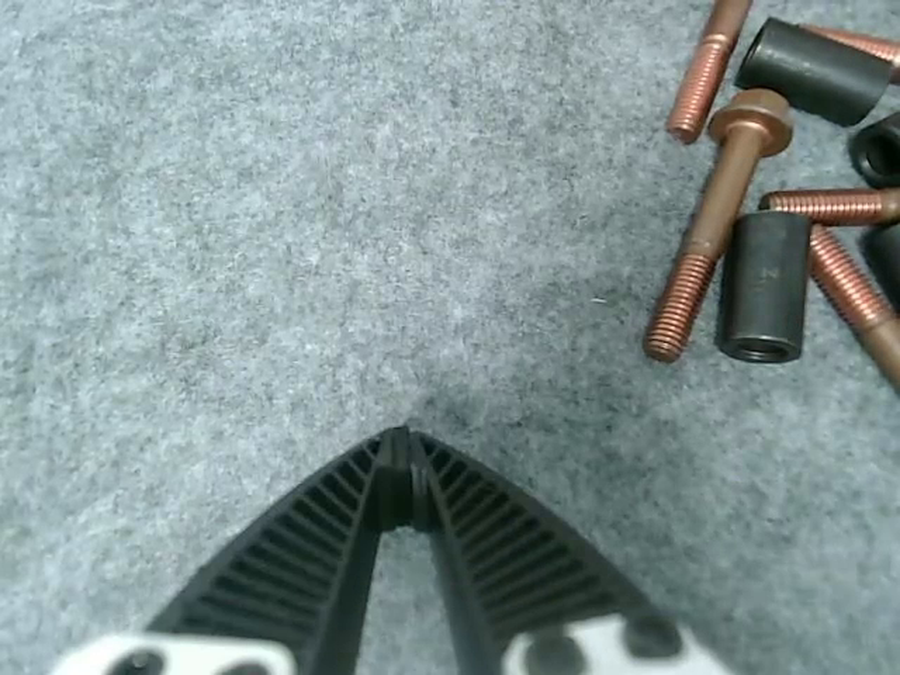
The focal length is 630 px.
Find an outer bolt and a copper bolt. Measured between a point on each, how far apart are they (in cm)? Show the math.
Outer bolt: pixel (882, 48), depth ≈ 17.5 cm
Copper bolt: pixel (751, 127), depth ≈ 16.4 cm
Offset across the image ≈ 4.9 cm
Depth offset = 17.5 − 16.4 = 1.1 cm
Total distance = √(offset across the image² + depth offset²) = √(4.9² + 1.1²) = 5.0 cm
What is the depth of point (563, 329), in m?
0.163
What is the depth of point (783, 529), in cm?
14.9
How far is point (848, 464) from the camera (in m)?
0.153
